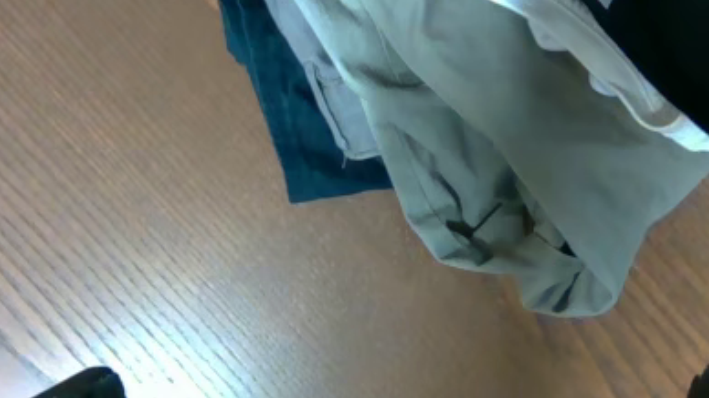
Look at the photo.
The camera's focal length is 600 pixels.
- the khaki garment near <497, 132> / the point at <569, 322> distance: 145 mm
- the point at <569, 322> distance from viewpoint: 323 mm
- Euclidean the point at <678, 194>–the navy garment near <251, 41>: 223 mm
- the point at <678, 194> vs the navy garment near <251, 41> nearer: the point at <678, 194>
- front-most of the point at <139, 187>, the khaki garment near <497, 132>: the khaki garment near <497, 132>
